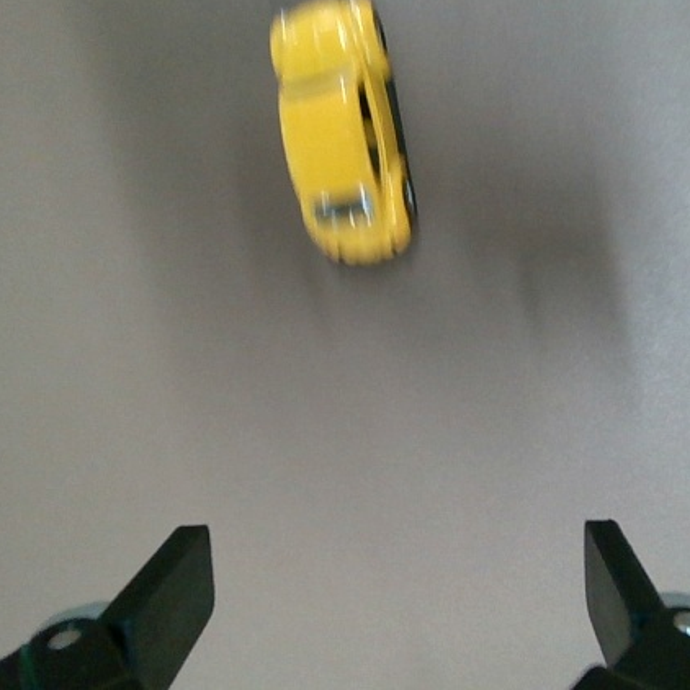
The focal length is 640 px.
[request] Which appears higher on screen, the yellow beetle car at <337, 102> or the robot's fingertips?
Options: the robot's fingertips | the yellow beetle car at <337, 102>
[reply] the yellow beetle car at <337, 102>
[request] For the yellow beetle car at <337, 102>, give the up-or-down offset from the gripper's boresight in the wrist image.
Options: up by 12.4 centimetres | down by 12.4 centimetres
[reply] up by 12.4 centimetres
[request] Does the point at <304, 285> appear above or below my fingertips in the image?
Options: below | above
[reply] above
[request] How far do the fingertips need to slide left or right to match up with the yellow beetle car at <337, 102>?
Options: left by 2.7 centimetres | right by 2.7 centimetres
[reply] left by 2.7 centimetres
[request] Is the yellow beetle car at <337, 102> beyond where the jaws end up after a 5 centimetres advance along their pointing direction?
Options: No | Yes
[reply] Yes
